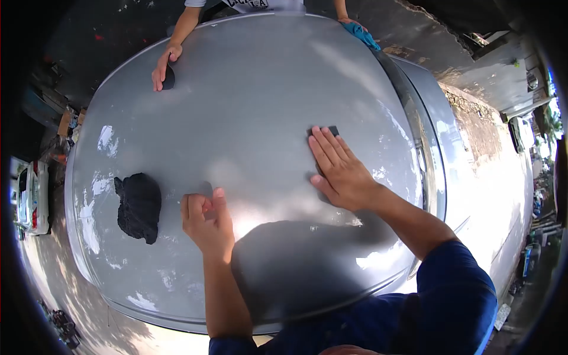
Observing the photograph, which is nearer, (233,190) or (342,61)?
(233,190)

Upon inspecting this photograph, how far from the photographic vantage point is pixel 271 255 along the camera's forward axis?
1.102 ft

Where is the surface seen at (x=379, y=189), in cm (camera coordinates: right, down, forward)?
(16.2, 1.5, 30.6)

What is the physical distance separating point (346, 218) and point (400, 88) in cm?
82.2

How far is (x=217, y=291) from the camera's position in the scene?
273 mm

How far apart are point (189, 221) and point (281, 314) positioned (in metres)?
0.280

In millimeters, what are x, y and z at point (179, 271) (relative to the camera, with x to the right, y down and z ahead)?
(-1228, 1007, 1559)

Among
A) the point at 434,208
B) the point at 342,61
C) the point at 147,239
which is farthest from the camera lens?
the point at 434,208

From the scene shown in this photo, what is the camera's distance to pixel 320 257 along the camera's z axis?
0.349 meters

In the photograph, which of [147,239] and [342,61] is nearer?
[147,239]

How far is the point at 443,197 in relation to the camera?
75.0cm

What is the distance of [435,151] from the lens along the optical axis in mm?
761

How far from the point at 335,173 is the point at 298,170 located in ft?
0.236

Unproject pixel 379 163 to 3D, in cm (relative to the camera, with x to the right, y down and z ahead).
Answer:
(22.3, -4.4, 41.9)

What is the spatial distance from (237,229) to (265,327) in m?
0.246

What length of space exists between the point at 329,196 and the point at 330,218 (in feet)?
0.162

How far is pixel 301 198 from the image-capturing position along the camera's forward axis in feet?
1.156

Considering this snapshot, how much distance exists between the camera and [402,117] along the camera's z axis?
1.434ft

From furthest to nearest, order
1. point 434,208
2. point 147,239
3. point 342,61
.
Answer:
point 434,208, point 342,61, point 147,239

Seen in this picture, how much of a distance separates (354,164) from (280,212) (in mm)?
174

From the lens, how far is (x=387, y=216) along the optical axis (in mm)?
302

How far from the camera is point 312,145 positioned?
35.9 centimetres

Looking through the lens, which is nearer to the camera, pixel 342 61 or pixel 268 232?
pixel 268 232
